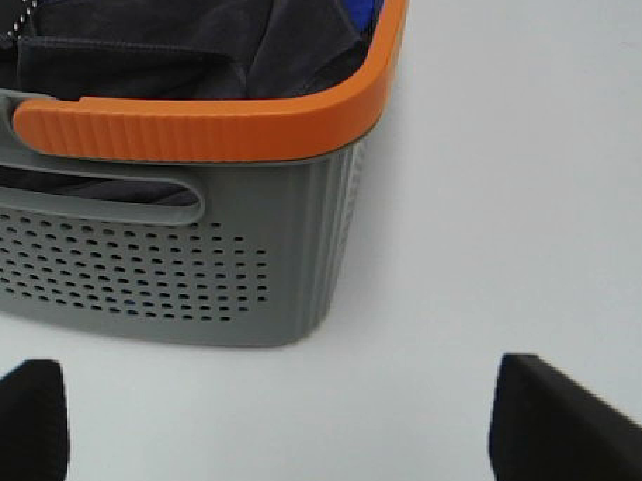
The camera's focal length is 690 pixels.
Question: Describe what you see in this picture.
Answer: A grey plastic basket with small holes and an orange rim holds dark fabric on a plain pale surface, with two dark gripper fingers showing at the bottom corners.

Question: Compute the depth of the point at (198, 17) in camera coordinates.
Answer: 529 millimetres

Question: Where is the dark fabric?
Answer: The dark fabric is inside the grey basket.

